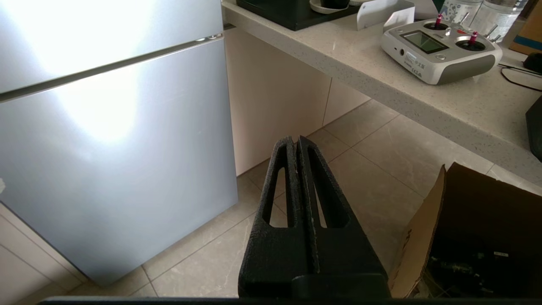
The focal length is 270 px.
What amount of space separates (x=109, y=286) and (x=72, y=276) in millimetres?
128

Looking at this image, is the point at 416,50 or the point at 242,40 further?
the point at 242,40

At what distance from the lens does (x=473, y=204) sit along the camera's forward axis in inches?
39.75

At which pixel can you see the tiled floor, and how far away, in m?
(360,170), 1.453 m

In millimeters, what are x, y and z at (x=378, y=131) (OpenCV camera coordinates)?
(651, -133, 1669)

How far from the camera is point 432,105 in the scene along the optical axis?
1.466 ft

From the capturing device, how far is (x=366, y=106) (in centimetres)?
184.7

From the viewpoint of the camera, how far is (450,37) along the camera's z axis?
1.657 feet

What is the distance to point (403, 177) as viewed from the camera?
1414 mm

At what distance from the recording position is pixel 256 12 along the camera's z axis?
71.7 cm

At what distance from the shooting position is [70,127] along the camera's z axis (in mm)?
620

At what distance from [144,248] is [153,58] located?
708mm

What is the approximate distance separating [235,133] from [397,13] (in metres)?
0.715

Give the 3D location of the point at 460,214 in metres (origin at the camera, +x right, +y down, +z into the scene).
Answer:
(0.737, 0.239, 1.064)

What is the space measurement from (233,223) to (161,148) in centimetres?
54.9

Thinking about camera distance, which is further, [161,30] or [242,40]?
[242,40]

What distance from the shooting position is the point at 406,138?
1.626 m

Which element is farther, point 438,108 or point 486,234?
point 486,234
